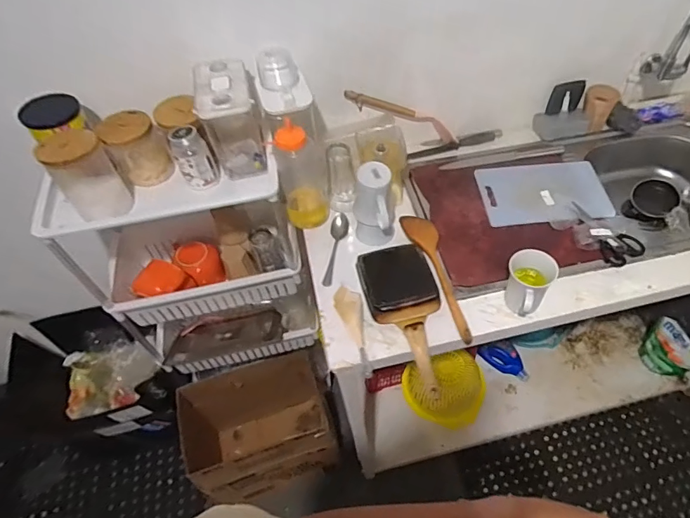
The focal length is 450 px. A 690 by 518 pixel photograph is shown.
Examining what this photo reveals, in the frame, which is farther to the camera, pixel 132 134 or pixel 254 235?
pixel 254 235

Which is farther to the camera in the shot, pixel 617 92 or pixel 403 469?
pixel 403 469

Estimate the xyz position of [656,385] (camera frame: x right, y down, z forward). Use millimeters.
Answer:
(1071, 434, 1395)

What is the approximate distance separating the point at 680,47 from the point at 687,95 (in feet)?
0.64

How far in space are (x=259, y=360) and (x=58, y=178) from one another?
722mm

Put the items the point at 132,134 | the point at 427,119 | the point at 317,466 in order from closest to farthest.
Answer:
the point at 132,134 → the point at 427,119 → the point at 317,466

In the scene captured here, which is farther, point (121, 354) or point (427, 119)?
point (121, 354)

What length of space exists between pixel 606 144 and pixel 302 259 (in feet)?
2.86

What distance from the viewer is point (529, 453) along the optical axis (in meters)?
1.36

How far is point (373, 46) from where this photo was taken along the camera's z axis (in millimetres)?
991

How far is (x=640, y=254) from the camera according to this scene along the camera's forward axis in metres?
0.89

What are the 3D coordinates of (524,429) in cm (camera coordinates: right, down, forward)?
(58.7, 55.7, 136.7)

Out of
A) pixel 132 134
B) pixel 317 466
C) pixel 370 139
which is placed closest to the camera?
pixel 132 134

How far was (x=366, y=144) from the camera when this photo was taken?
1023 millimetres

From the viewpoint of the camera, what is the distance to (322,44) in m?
0.98

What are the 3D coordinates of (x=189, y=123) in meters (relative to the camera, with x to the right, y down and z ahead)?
(-0.285, -0.250, 0.930)

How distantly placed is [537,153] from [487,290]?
456 millimetres

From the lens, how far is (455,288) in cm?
89.1

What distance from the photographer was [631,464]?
4.284ft

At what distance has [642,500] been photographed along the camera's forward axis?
4.047 ft

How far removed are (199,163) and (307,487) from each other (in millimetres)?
992

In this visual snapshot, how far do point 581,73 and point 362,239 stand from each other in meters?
0.69

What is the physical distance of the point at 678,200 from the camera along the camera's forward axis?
42.58 inches
